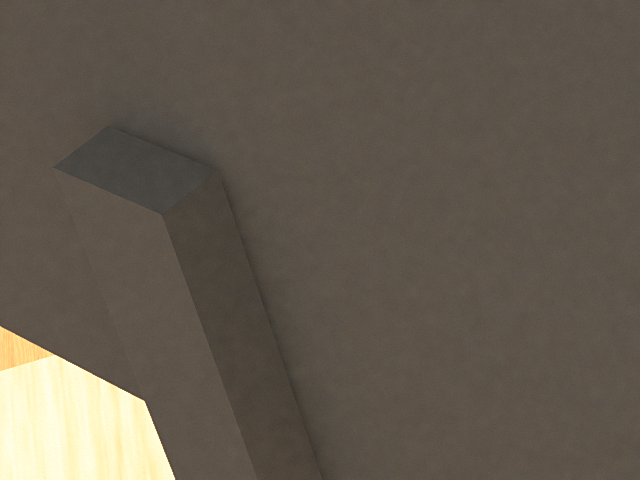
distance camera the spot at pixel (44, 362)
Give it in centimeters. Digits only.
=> 113.2
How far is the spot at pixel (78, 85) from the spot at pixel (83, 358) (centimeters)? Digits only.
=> 17.0
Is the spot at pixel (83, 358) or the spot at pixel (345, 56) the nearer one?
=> spot at pixel (345, 56)
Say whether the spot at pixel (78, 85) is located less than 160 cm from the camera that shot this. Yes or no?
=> Yes.
